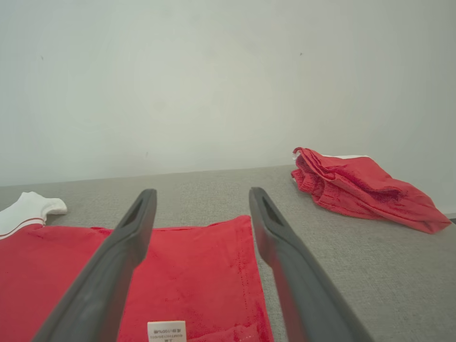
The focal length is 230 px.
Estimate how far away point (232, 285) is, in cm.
21.9
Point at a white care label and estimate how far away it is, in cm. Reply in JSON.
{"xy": [171, 328], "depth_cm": 15.8}
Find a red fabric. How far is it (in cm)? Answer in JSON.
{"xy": [350, 186], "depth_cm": 28.6}
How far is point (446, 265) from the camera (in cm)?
23.0
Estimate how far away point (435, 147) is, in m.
0.624
